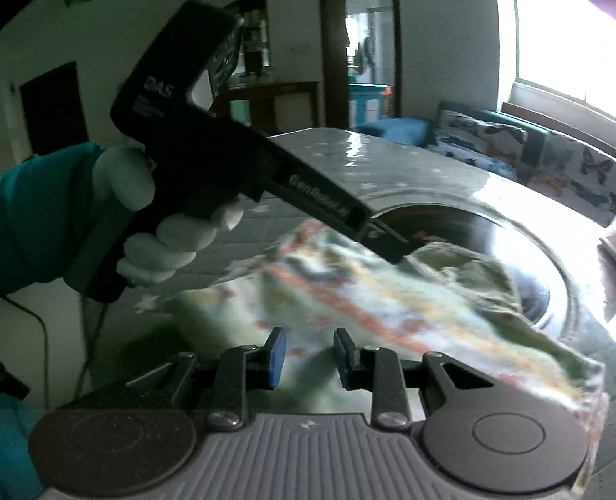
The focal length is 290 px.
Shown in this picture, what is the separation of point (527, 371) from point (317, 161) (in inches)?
18.92

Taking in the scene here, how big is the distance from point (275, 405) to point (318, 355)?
42 millimetres

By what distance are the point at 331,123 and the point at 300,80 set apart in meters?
0.582

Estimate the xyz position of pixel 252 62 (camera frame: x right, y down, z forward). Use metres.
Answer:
(-0.729, -2.642, 2.953)

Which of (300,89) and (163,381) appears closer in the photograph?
(163,381)

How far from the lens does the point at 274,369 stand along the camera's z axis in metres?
0.099

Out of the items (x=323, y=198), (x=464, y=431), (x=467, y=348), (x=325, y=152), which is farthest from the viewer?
(x=325, y=152)

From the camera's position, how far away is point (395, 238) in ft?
0.559

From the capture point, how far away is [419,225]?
32.6 centimetres

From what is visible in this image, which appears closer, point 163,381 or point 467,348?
point 163,381

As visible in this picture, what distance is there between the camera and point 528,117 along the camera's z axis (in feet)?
4.479

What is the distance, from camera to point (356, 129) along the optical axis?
1456 mm

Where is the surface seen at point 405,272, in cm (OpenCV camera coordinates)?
(8.0, 0.5, 22.6)

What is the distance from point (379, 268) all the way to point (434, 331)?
74mm

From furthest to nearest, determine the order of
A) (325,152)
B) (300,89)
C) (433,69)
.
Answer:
(300,89) → (433,69) → (325,152)

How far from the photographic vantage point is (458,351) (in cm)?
15.8

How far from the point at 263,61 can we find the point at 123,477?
3881 mm

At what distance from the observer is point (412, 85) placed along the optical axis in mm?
1752

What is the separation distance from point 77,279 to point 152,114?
0.353ft

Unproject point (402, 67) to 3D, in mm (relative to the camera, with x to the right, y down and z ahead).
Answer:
(728, -1534, 1723)

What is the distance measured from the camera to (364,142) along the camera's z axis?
2.062 ft

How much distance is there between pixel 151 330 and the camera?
208mm

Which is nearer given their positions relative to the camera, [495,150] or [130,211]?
[130,211]
